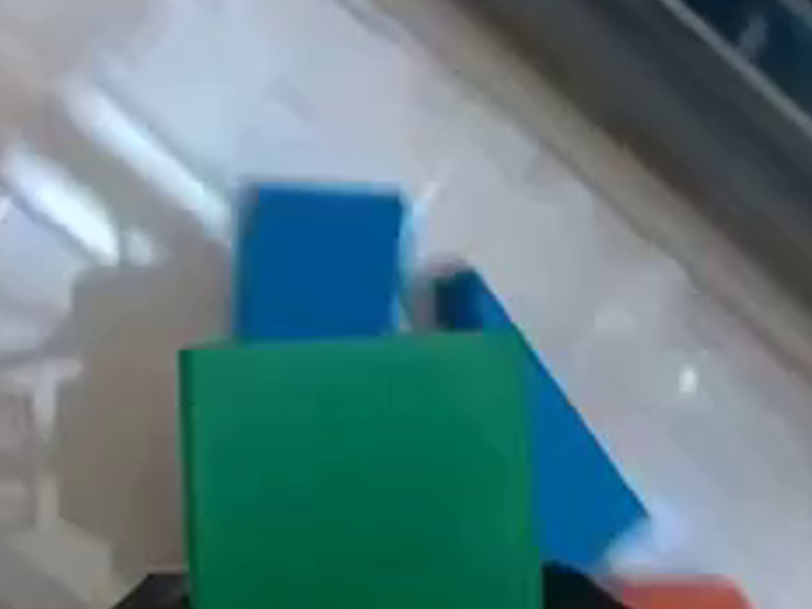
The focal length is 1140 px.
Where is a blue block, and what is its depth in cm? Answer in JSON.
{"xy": [316, 232], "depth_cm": 21.3}
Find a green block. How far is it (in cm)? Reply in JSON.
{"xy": [355, 449], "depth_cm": 9.4}
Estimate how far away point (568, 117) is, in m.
0.242
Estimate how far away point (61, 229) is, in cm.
23.3
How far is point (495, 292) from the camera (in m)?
0.244
